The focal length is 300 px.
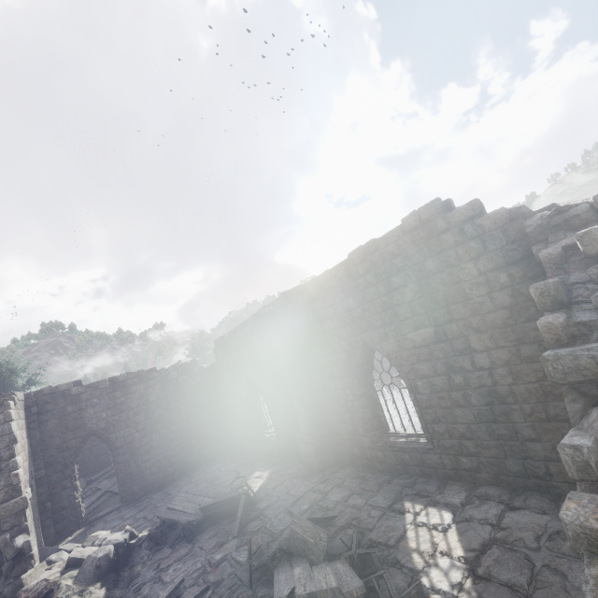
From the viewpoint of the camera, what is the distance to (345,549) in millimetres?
6852

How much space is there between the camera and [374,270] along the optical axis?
29.1 feet

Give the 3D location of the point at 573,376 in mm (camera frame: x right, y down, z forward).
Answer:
(3110, 874, 3391)

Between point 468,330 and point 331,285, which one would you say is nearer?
point 468,330

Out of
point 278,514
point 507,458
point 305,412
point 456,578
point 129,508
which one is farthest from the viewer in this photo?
point 129,508

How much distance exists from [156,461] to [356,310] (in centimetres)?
1504

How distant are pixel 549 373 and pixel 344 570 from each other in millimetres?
5102

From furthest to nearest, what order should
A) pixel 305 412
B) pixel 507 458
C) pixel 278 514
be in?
pixel 305 412 → pixel 278 514 → pixel 507 458

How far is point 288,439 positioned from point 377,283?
908cm

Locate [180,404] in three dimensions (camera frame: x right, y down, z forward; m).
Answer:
(-7.29, 6.49, 18.45)

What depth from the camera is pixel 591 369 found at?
3.26 metres

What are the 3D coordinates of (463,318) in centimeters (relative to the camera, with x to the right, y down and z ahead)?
(398, 46, 722)

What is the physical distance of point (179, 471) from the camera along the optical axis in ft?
56.9

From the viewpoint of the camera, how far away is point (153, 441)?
17.0 metres

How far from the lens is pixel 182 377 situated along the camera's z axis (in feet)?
62.3

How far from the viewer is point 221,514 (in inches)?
412

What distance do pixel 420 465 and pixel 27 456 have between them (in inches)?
611

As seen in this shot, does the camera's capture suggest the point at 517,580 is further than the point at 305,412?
No

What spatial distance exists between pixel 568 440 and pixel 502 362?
13.3 ft

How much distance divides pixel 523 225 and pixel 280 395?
36.5ft

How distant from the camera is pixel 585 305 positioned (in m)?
3.85

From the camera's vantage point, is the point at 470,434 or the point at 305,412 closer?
the point at 470,434

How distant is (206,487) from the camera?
46.9ft
